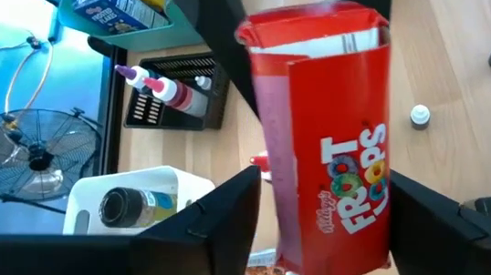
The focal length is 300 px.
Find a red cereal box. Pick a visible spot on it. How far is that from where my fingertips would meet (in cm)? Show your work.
Where the fingertips would meet: pixel (316, 179), depth ≈ 11.0 cm
Red cereal box: pixel (318, 44), depth ≈ 6.7 cm
Forward = object depth - fingertip depth = 6.7 - 11.0 = -4.3 cm
Right of the fingertips ≈ -0.4 cm
Down from the fingertips ≈ -3.8 cm
Straight-line distance = sqrt(forward^2 + right^2 + down^2) = sqrt((-4.3)^2 + (-0.4)^2 + (-3.8)^2) = 5.8 cm
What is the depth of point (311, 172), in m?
0.073
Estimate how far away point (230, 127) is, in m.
0.429
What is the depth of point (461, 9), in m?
0.343
